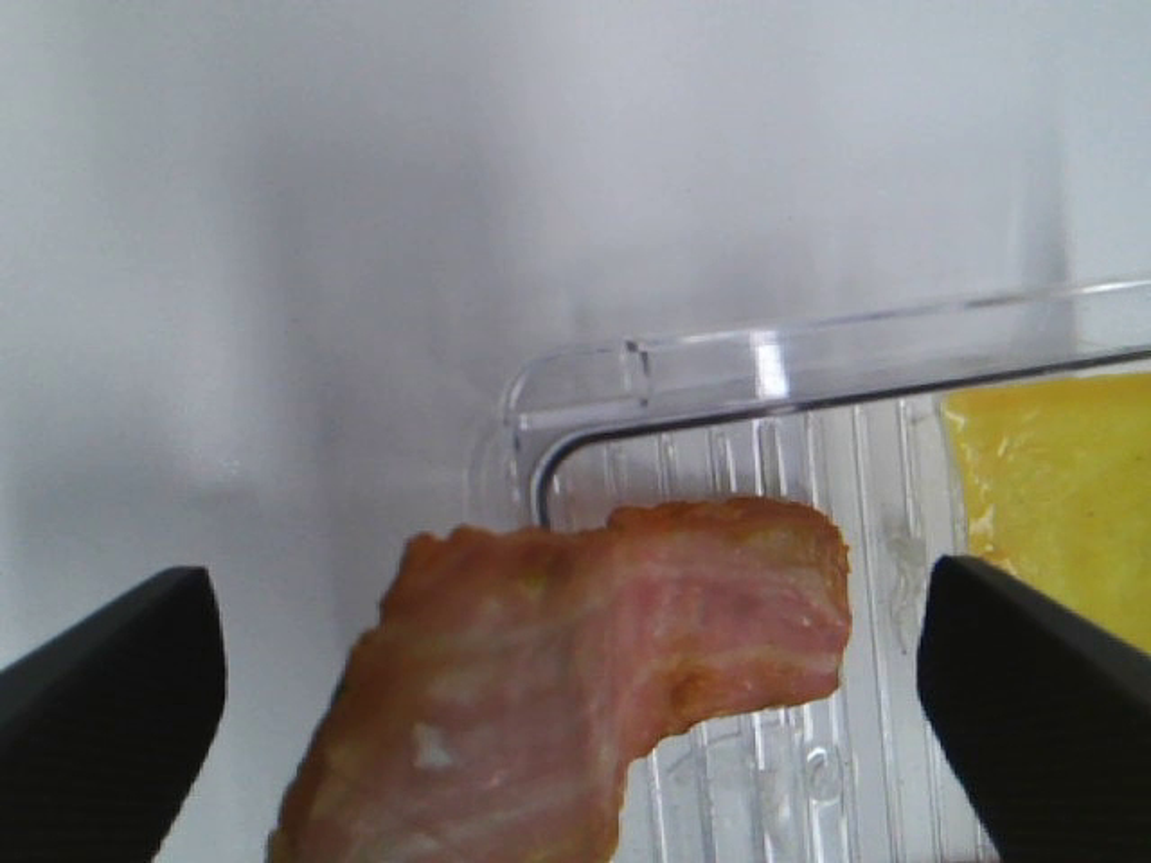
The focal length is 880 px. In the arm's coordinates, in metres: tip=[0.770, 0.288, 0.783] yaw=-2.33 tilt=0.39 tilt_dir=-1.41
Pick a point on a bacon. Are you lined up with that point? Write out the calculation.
Bacon: at (529, 660)
Spot straight below the gripper: (571, 624)
Offset right in the picture: about -0.009 m
Offset up in the picture: about -0.001 m
Picture right, in the arm's axes = (cos(yaw), sin(yaw)) = (cos(-2.33), sin(-2.33)) = (-0.688, -0.725)
Picture up, in the arm's axes = (-sin(yaw), cos(yaw)) = (0.725, -0.688)
Move = offset right * picture right + offset up * picture up = -0.009 * (-0.688, -0.725) + (-0.001) * (0.725, -0.688) = (0.005, 0.007) m
Target = tip + move = (0.770, 0.288) + (0.005, 0.007) = (0.775, 0.295) m
Distance to move = sqrt(0.005^2 + 0.007^2) = 0.009 m
Lined up (within 0.02 m)? 0.009 < 0.02, so yes
